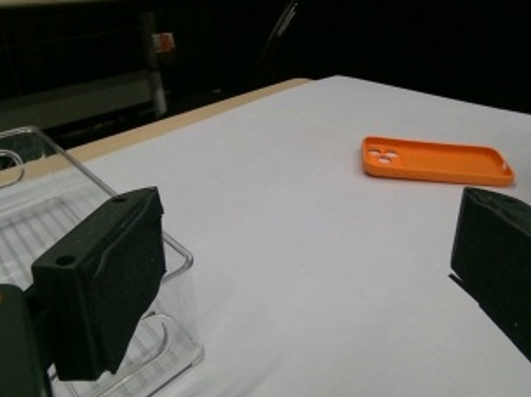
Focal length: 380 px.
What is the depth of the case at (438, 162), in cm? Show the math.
Actual size ~ 15.7 cm
Edges: (362, 155), (512, 169)
Size in the image = sqrt((512 - 362)**2 + (169 - 155)**2) = 151 px
Depth = focal length * actual size / size in the image = 380 * 15.7 / 151 = 39.5 cm
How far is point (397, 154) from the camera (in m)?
0.439
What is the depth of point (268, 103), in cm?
59.4
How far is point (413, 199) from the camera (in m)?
0.364
